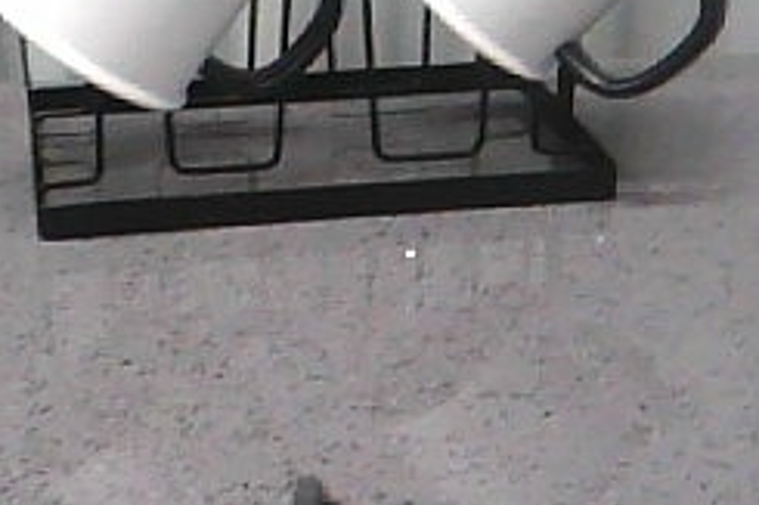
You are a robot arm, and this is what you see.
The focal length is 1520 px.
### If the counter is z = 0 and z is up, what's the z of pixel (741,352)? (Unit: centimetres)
0.0 centimetres

